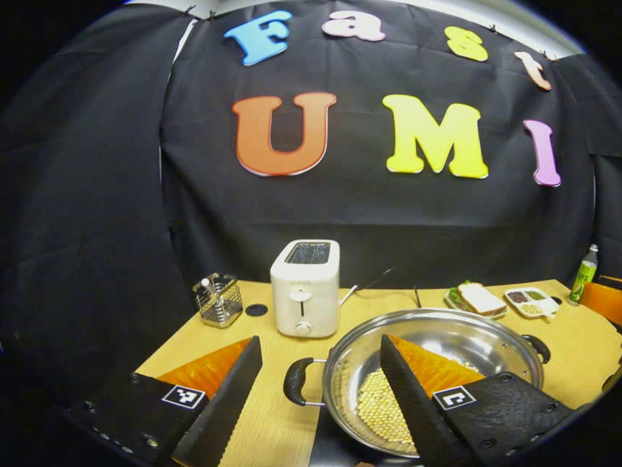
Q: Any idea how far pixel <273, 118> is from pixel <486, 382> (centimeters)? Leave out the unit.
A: 73.4
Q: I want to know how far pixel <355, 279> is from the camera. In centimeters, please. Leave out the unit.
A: 68.6
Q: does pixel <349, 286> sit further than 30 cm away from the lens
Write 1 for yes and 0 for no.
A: 1
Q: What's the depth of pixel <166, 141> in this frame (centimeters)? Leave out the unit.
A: 62.2
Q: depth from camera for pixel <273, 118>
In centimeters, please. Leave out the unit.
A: 60.9
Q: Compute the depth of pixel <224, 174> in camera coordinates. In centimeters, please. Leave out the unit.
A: 64.5
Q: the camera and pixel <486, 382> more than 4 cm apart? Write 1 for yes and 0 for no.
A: 1
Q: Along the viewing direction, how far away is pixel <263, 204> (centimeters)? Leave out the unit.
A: 66.0
